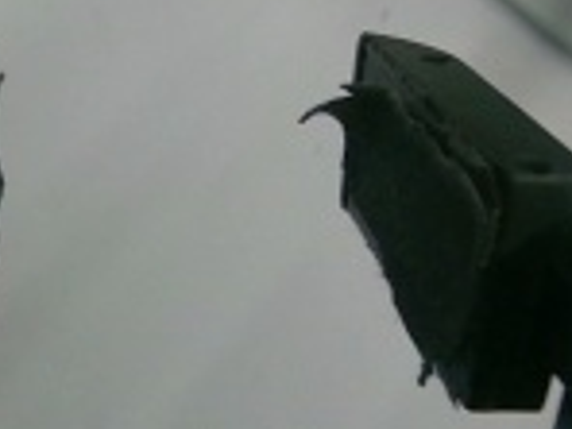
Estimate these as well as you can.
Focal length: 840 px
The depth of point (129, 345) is 7.6 inches.
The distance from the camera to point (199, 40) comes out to 9.1 inches.
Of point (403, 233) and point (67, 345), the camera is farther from point (67, 345).
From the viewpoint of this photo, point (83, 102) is 8.4 inches away.
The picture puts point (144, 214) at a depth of 8.1 inches.
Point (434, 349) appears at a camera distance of 3.7 inches.
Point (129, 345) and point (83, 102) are 2.5 inches apart.
